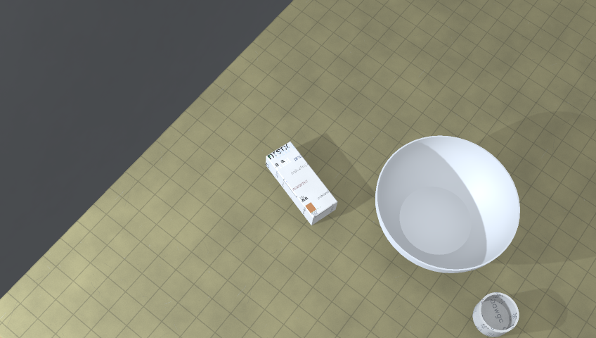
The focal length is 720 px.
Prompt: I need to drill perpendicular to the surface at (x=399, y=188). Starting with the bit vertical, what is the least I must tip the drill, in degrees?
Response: 46

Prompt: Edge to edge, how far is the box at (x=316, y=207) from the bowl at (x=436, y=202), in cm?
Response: 4

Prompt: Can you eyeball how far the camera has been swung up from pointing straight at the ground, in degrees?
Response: 25

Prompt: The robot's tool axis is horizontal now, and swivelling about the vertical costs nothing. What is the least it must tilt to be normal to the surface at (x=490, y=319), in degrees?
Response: 90

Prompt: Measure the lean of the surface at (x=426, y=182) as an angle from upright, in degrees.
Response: 49

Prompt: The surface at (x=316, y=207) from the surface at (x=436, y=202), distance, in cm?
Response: 14

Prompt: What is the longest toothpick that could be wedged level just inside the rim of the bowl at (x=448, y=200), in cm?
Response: 15

